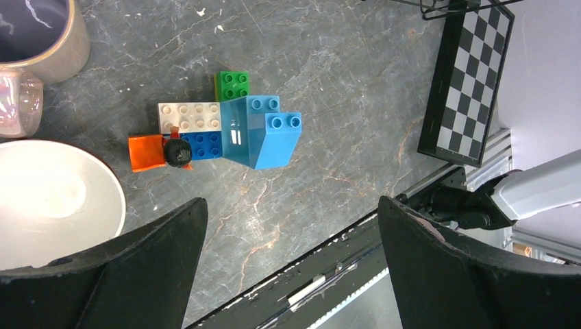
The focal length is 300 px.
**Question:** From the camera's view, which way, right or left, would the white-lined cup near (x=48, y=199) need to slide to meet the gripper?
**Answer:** right

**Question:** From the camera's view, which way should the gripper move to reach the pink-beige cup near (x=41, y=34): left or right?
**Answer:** left

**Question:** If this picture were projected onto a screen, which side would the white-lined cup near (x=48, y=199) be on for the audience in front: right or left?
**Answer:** left

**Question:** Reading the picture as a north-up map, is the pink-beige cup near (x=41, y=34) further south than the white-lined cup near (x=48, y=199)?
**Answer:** no

